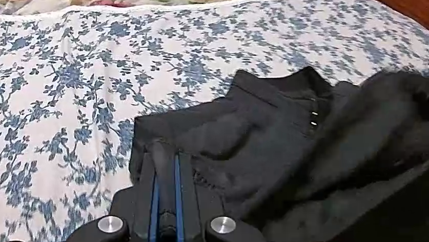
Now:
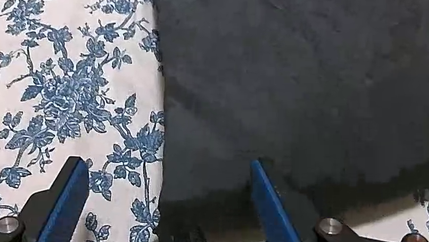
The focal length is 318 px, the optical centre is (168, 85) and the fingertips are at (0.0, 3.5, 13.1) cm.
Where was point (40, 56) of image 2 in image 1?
[36, 226]
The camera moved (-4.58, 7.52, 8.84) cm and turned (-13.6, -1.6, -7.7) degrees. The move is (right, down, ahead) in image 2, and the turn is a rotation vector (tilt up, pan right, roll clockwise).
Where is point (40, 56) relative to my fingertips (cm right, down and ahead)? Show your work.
In image 1: (36, 226)
Lens distortion: too large to triangulate
Depth by eye ~ 21.8 cm
Right of the camera ~ -9.4 cm
Down from the camera ~ -2.1 cm
From the fingertips = (right, down, depth) - fingertips = (-9.4, -2.1, 21.8) - (0.0, 3.5, 13.1) = (-9.4, -5.6, 8.7) cm
If I closed now, would that point be between the fingertips? no
